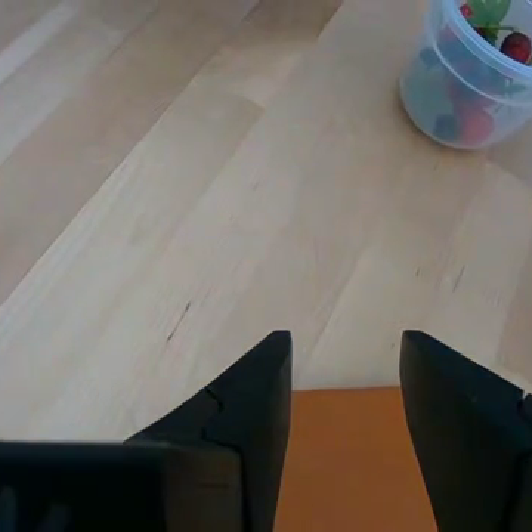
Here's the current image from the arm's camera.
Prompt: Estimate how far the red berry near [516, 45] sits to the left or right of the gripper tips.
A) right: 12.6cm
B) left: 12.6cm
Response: A) right: 12.6cm

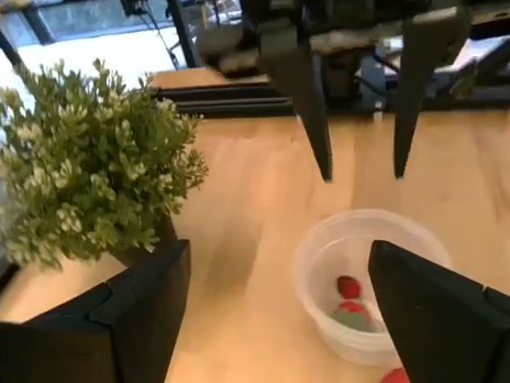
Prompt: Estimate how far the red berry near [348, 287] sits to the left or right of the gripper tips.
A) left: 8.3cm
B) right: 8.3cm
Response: B) right: 8.3cm

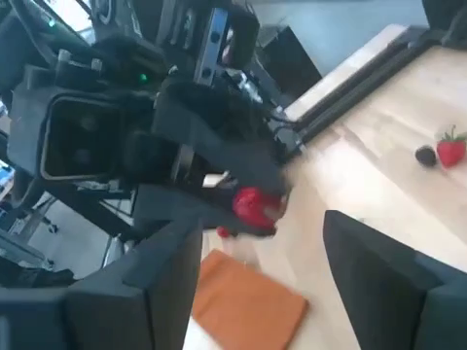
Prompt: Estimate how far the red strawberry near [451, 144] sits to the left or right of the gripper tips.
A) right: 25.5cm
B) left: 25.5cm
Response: A) right: 25.5cm

